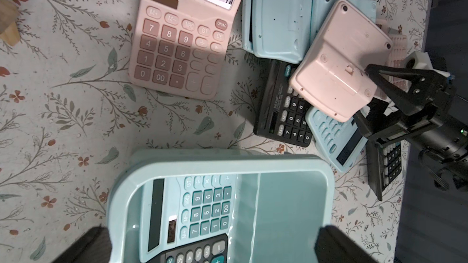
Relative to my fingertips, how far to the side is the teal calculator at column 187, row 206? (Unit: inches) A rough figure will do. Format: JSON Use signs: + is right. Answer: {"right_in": -1}
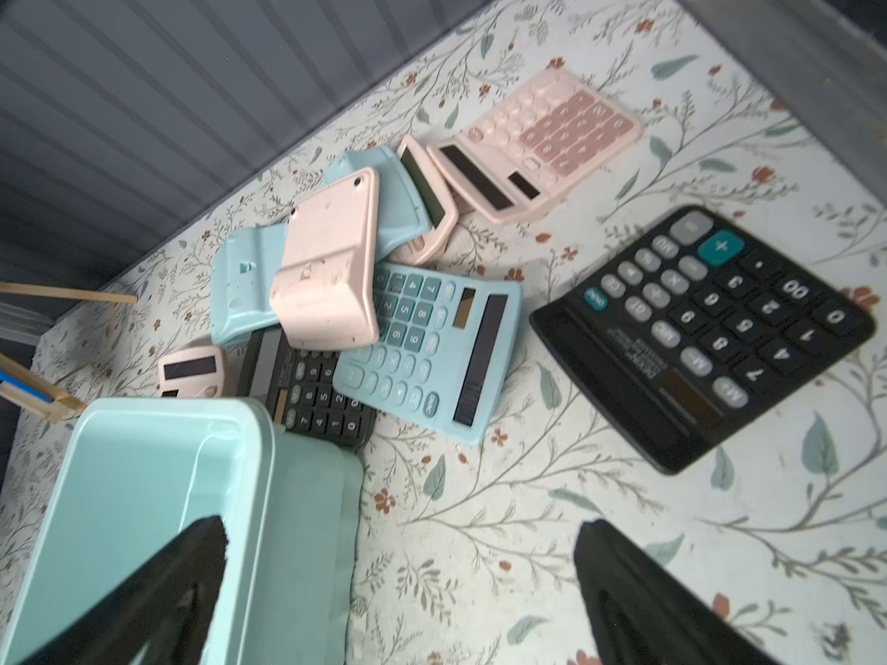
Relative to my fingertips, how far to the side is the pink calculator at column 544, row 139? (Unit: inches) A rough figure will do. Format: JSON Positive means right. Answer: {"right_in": 5}
